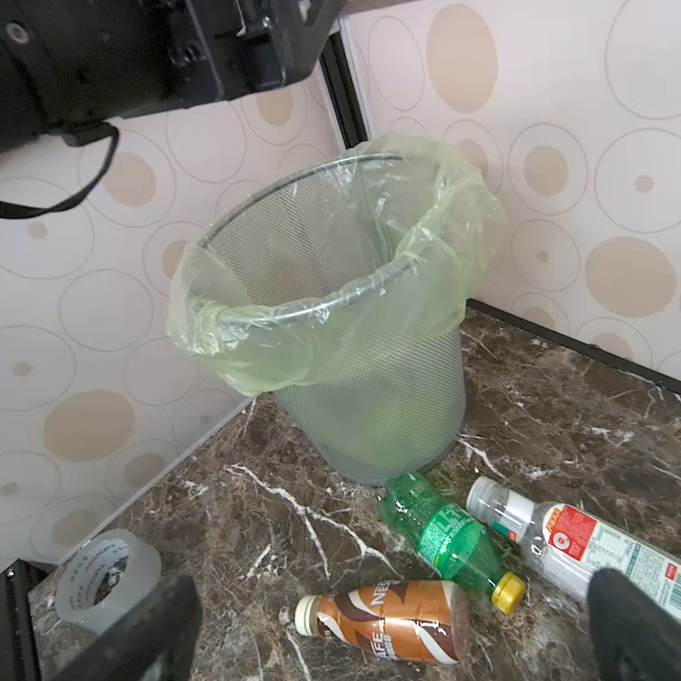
<question>How far the fingers are from the bin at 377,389? A rough figure will do.</question>
<answer>The gap is 0.29 m.</answer>
<question>How far ahead along the tool axis is the yellow cap at 508,593 from the TCP? A rough figure will do.</question>
<answer>That'd be 0.17 m.</answer>
<question>Operator question: how far should I jog the arm left/right and up/down to center on the cream cap at 307,616? A rough figure will do.</question>
<answer>Correction is 0.08 m left and 0.29 m down.</answer>
<question>Is the yellow cap at 508,593 left or right of the gripper, and by how much? A rough figure will do.</question>
<answer>Roughly 0.10 m right for the yellow cap at 508,593.</answer>
<question>remaining end effector advance to the cream cap at 307,616? A rough figure will do.</question>
<answer>Roughly 0.19 m ahead of the tips.</answer>
